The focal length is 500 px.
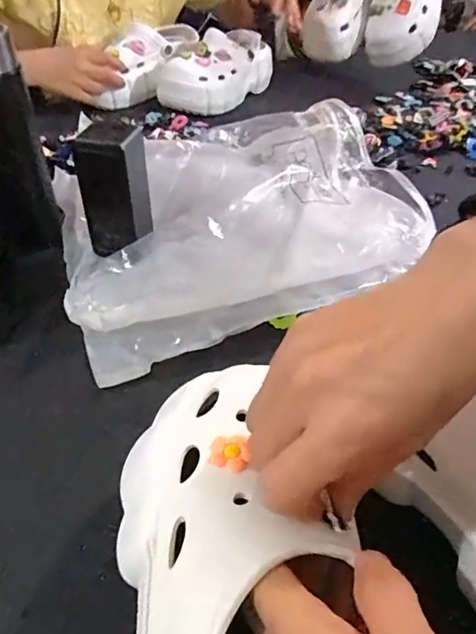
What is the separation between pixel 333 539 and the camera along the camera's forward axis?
0.220m

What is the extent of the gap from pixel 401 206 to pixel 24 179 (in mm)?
379

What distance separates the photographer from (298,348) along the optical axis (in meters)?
0.209

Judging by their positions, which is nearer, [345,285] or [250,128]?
[345,285]

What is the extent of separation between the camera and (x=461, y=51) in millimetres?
1227

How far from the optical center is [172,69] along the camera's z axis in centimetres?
77.6

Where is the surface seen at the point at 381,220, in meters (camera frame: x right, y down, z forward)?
(0.136, -0.092, 0.477)

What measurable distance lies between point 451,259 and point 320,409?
0.086m

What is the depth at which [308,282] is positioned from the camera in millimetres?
455

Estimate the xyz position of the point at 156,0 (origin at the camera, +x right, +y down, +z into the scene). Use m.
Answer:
(-0.140, -0.546, 0.865)

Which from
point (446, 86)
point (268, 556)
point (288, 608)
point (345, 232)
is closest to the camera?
point (288, 608)

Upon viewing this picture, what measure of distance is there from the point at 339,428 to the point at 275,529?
59 mm

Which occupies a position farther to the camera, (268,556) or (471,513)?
(471,513)

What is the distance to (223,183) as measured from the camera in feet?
1.884

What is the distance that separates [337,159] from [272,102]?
1.317 ft

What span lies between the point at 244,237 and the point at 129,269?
0.382ft

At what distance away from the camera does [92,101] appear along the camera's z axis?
2.542 feet

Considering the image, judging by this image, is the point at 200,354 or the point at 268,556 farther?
the point at 200,354

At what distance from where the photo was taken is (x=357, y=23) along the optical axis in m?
0.834

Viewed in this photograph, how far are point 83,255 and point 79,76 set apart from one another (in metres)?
0.356

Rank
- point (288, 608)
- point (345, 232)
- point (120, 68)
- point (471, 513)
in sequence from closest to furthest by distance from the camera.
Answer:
1. point (288, 608)
2. point (471, 513)
3. point (345, 232)
4. point (120, 68)

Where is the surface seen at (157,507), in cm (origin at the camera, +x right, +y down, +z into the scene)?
(-4.0, 9.4, 24.9)

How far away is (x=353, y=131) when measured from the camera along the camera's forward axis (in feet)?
1.893
